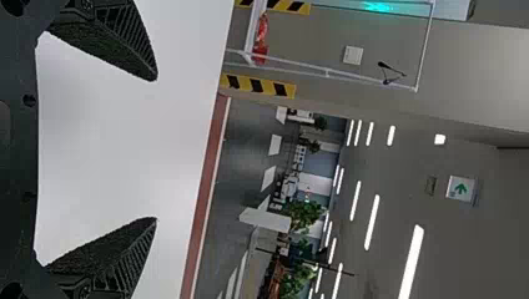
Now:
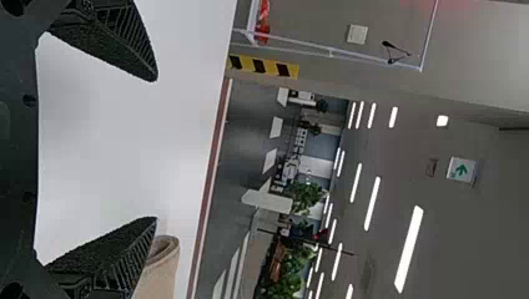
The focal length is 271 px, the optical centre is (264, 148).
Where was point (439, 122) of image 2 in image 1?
[437, 141]
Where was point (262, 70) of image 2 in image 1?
[260, 90]
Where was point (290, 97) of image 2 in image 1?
[288, 115]
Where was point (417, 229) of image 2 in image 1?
[418, 249]
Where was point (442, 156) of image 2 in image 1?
[441, 174]
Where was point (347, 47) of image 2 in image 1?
[343, 68]
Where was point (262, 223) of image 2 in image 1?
[261, 242]
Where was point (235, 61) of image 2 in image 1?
[232, 81]
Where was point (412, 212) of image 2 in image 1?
[412, 232]
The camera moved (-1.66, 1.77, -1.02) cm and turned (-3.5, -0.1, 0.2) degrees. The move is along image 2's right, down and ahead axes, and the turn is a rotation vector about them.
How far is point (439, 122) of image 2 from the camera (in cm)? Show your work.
In image 1: (437, 141)
Lens distortion: small
Without the rotation = (437, 141) rotated by (3.5, 0.1, -0.2) degrees = (438, 124)
Shift in y = 124 - 122 = 2 px, too small to triangulate
Estimated depth ≈ 366.6 cm
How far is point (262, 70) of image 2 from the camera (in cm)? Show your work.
In image 1: (260, 90)
Lens distortion: small
Without the rotation = (260, 90) rotated by (3.5, 0.1, -0.2) degrees = (260, 72)
Shift in x = 260 - 262 = -2 px, too small to triangulate
Estimated depth ≈ 206.6 cm
